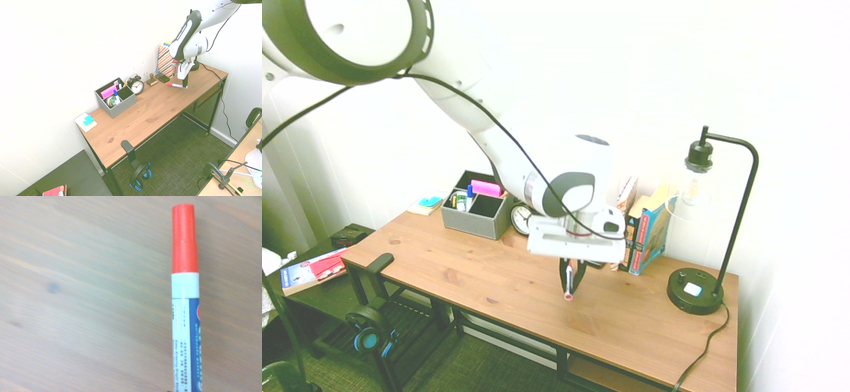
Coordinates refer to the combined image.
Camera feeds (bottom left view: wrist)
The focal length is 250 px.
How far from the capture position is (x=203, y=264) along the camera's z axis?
0.176m

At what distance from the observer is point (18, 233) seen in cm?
18.1

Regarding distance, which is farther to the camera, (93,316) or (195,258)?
(93,316)

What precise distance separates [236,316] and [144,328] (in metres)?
0.066

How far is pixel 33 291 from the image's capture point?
0.613 feet

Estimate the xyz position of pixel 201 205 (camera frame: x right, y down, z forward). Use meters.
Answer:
(0.048, -0.059, 0.170)

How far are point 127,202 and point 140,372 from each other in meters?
0.125

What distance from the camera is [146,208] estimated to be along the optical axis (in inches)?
6.76

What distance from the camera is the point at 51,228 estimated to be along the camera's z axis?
0.596 feet

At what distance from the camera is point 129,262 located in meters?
0.178

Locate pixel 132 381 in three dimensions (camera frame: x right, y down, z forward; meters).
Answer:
(0.001, 0.069, 0.190)

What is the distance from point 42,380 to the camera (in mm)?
198

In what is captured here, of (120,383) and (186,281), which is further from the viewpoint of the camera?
(120,383)

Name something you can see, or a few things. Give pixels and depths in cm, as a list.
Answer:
- marker (184, 298): 14.1 cm

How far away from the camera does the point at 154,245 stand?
0.175 metres

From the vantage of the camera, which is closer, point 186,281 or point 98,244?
point 186,281

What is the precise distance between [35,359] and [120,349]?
0.223ft

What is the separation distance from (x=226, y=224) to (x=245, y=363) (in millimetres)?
100
